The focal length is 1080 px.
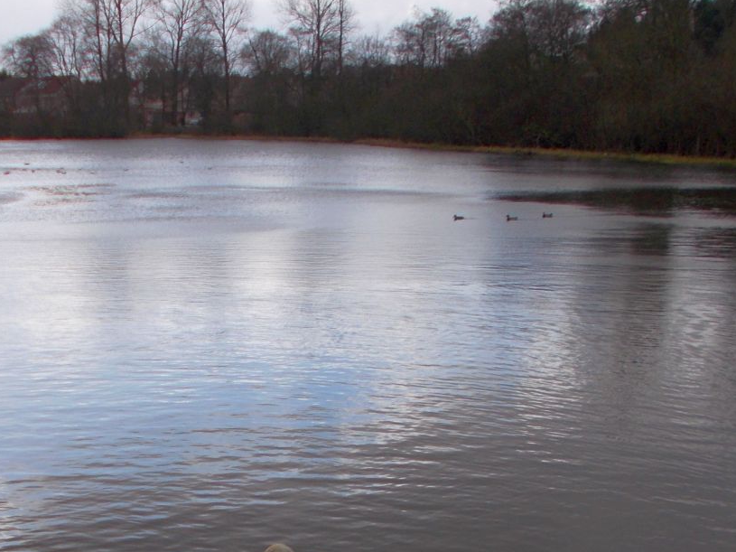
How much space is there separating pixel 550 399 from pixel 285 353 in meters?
3.61

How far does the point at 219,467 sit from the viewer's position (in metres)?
9.09

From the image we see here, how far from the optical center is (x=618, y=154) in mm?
66450

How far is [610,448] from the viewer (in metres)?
9.99

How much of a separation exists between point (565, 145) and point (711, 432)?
206 ft

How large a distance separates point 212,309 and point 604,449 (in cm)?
831

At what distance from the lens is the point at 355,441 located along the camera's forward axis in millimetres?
9992

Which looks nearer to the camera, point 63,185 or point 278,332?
point 278,332

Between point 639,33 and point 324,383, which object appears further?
point 639,33

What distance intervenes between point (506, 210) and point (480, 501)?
26.4 meters

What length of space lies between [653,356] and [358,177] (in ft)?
129

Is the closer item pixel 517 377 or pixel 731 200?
pixel 517 377

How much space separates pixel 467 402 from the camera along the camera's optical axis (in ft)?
37.6

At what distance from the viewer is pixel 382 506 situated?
27.5 feet

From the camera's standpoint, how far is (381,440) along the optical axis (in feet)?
33.0

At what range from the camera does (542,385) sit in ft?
40.1

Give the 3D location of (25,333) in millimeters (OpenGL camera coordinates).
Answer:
(-4729, -788, -14572)

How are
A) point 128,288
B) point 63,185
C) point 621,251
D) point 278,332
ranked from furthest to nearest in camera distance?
point 63,185 → point 621,251 → point 128,288 → point 278,332

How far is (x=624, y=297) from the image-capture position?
18215 mm

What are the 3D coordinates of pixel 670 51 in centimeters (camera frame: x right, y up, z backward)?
(1749, 1291, -6752)

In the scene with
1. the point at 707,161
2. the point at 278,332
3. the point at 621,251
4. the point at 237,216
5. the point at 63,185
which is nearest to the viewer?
the point at 278,332

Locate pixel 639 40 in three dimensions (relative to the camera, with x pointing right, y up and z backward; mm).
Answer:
(15570, 13497, -66870)

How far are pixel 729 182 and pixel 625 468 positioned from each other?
38874 mm
